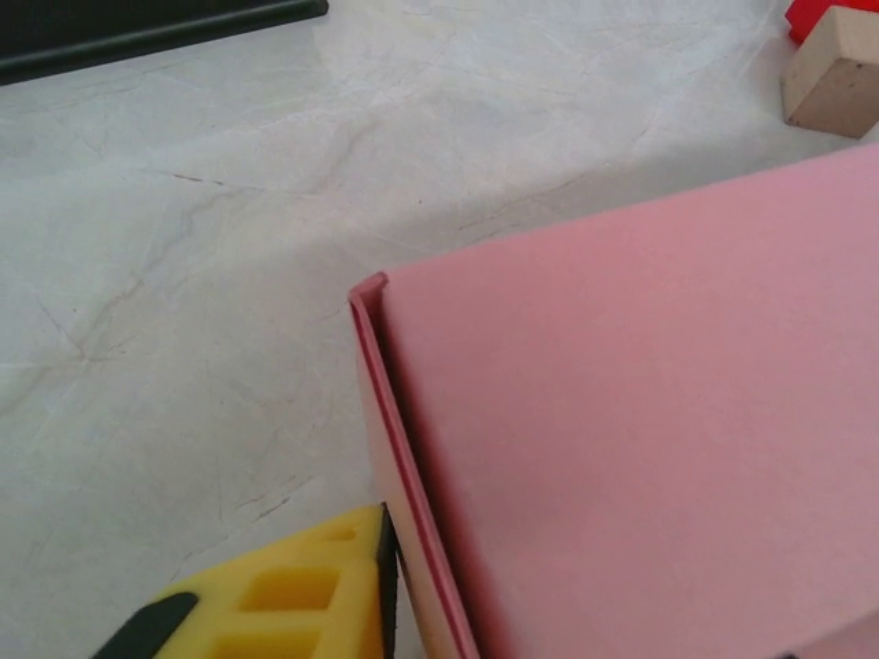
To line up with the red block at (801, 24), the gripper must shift right.
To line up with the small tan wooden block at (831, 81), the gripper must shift right.
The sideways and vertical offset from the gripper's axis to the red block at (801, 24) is 15.6 cm right and 9.0 cm up.
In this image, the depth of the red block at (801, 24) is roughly 22.6 cm.
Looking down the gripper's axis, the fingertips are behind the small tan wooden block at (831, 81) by 14.2 cm.
